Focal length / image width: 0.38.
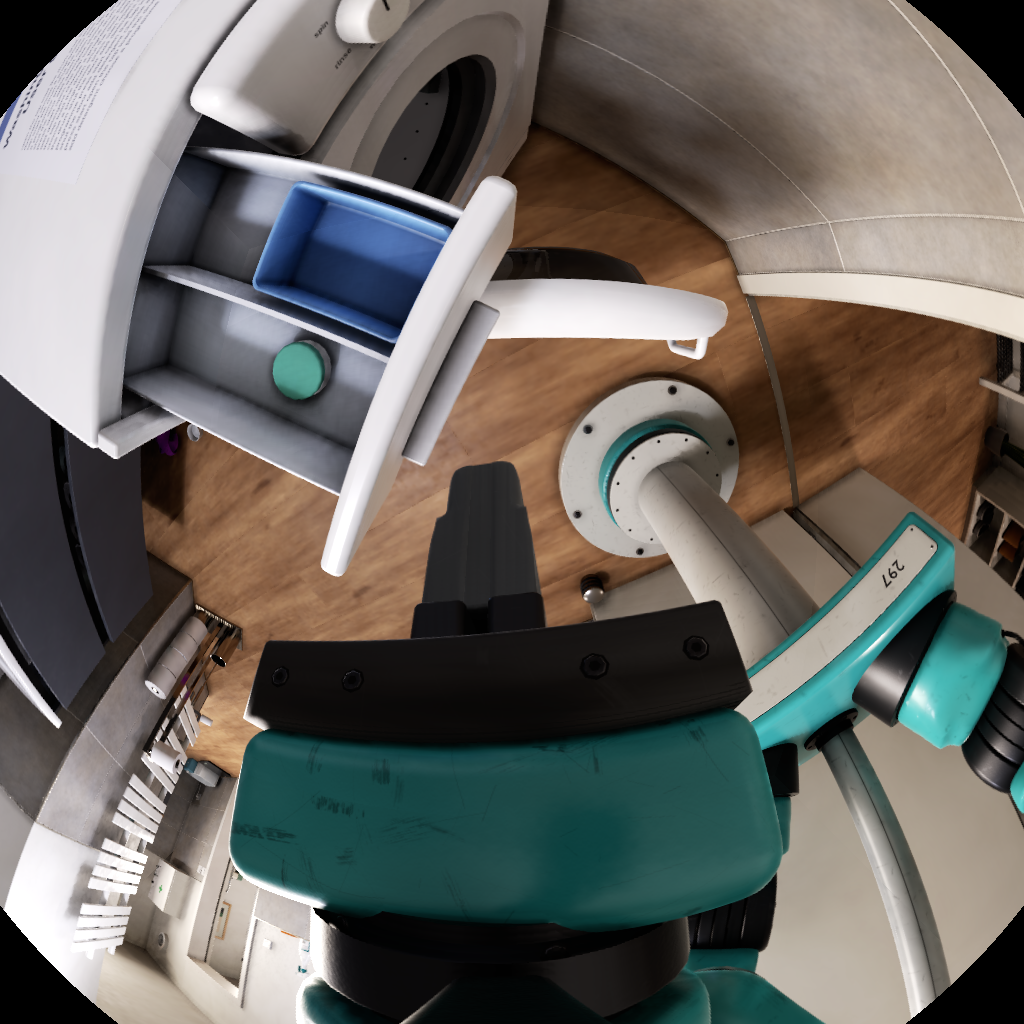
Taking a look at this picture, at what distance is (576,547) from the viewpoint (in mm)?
1179

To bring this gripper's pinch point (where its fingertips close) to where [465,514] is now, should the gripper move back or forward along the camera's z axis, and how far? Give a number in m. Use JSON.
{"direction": "back", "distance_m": 0.030}

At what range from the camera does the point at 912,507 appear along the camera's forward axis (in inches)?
30.75

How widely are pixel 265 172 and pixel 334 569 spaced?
0.26 metres

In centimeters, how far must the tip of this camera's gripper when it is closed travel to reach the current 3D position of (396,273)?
16.5

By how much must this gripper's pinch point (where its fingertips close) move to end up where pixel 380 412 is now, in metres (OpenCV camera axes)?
(-0.045, -0.037, 0.011)

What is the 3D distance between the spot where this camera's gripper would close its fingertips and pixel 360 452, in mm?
64

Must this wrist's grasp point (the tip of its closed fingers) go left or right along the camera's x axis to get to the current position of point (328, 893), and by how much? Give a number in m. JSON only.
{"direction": "left", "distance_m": 0.021}

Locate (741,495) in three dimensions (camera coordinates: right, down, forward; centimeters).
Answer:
(73.7, -5.3, 110.1)

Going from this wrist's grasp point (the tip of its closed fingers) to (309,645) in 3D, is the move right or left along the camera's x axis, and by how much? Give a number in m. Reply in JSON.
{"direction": "left", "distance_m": 0.035}

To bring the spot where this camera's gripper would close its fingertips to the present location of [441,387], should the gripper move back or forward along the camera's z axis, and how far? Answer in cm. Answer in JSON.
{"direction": "forward", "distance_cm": 7.2}

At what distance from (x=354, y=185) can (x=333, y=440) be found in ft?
0.55

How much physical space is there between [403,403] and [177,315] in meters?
0.24

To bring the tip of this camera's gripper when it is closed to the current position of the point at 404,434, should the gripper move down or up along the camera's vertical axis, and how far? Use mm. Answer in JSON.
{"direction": "up", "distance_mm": 38}

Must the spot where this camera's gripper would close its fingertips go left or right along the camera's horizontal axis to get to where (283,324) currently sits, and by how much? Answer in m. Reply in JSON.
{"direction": "left", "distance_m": 0.145}

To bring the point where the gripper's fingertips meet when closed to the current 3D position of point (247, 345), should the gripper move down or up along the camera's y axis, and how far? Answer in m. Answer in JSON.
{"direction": "up", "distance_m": 0.114}

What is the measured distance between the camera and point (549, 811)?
0.04 meters

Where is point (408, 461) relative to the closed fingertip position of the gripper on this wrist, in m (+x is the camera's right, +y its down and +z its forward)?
(-0.277, -0.137, 0.904)

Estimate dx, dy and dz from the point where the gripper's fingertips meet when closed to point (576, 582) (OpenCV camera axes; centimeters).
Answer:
(21.7, 23.2, 111.5)

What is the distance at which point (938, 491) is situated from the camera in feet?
3.61
